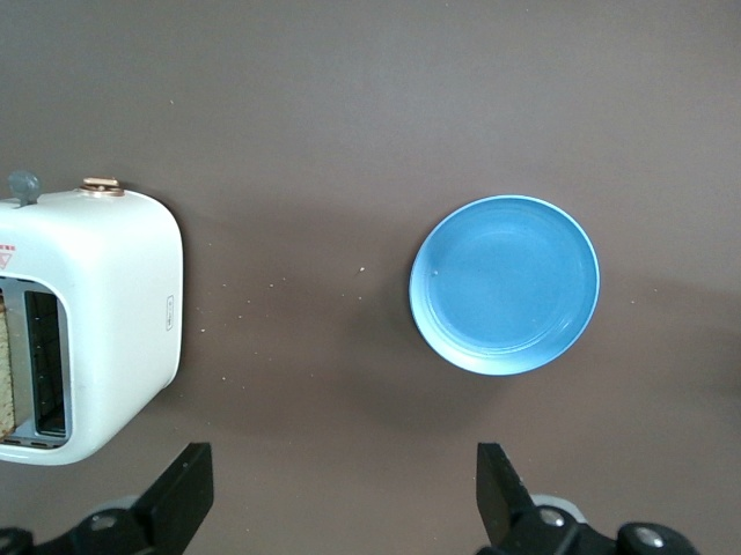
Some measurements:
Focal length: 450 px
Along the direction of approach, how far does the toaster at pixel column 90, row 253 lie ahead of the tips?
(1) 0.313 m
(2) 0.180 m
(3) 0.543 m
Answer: 2
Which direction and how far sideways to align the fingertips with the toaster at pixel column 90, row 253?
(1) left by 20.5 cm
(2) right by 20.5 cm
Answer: 1
